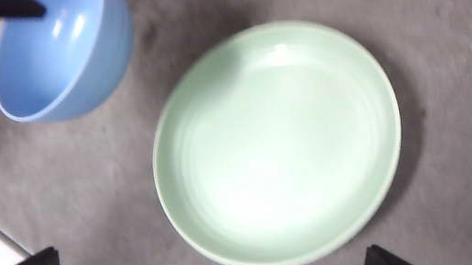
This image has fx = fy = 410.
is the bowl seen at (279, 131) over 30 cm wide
No
